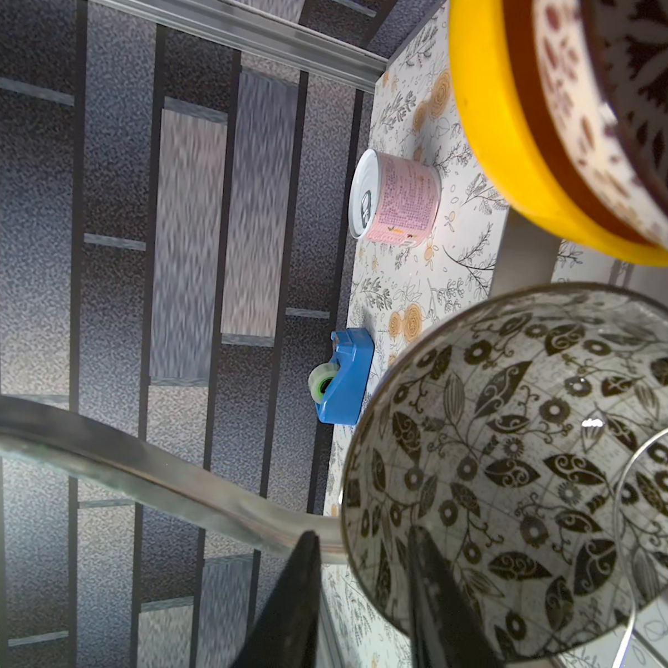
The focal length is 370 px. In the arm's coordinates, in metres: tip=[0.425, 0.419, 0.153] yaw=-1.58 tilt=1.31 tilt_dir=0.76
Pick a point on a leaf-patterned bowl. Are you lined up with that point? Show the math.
Leaf-patterned bowl: pixel (544, 463)
Where the gripper would land if it went straight down: (640, 529)
Offset right in the picture ≈ -0.025 m
Offset up in the picture ≈ 0.020 m
Picture right, in the arm's axes = (cos(yaw), sin(yaw)) = (cos(-1.58), sin(-1.58)) = (-0.009, -1.000)
Picture up, in the arm's axes = (-sin(yaw), cos(yaw)) = (1.000, -0.009)
Move = offset right · picture right + offset up · picture up = -0.025 · (-0.009, -1.000) + 0.020 · (1.000, -0.009) = (0.020, 0.025) m
Goal = tip + move = (0.425, 0.419) + (0.020, 0.025) = (0.445, 0.444) m
Length of the move = √(0.020² + 0.025²) = 0.032 m
Lined up (within 0.02 m)? 0.032 ≥ 0.02, so no
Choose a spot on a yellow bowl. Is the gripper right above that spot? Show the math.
Yellow bowl: pixel (502, 114)
Where the gripper would land if it went straight down: (640, 529)
Offset right in the picture ≈ 0.051 m (as if seen from straight overhead; perspective puts the point's pixel left of the landing spot)
Offset up in the picture ≈ 0.085 m
Picture right, in the arm's axes = (cos(yaw), sin(yaw)) = (cos(-1.58), sin(-1.58)) = (-0.009, -1.000)
Picture up, in the arm's axes = (-sin(yaw), cos(yaw)) = (1.000, -0.009)
Move = offset right · picture right + offset up · picture up = 0.051 · (-0.009, -1.000) + 0.085 · (1.000, -0.009) = (0.085, -0.052) m
Goal = tip + move = (0.425, 0.419) + (0.085, -0.052) = (0.510, 0.367) m
Length of the move = √(0.085² + (-0.052)²) = 0.100 m
Lined up (within 0.02 m)? 0.100 ≥ 0.02, so no
